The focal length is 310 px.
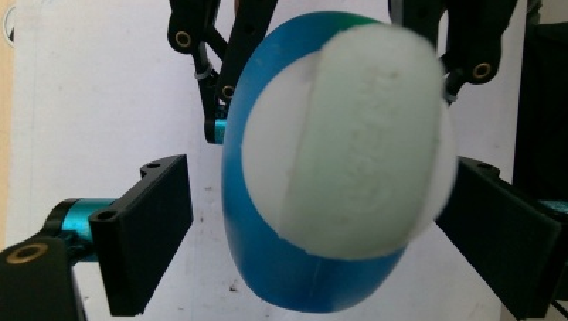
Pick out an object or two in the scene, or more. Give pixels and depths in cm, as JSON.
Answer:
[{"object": "cap", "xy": [347, 152], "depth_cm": 6.6}]

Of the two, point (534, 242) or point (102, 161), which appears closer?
point (534, 242)

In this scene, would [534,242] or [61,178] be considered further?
[61,178]

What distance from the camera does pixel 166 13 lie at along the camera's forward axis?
0.308 meters

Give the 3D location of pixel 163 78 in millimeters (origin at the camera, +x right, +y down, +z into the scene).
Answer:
(-120, -82, 307)

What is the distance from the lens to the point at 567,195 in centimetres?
38.1

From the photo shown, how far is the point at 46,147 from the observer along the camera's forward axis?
1.035 ft

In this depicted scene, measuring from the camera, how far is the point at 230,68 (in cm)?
14.3

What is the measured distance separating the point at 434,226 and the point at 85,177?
0.348 meters

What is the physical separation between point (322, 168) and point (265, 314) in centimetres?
27.7

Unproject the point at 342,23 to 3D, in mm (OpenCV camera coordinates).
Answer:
(18, -43, 97)

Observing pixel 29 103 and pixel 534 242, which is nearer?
pixel 534 242

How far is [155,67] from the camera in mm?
308

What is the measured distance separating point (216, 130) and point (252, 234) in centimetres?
7.9

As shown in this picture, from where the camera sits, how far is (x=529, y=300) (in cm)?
6.8

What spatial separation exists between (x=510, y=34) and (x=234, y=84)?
0.937 ft

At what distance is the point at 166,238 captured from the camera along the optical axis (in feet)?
0.292

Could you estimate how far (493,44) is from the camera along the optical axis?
0.108 meters
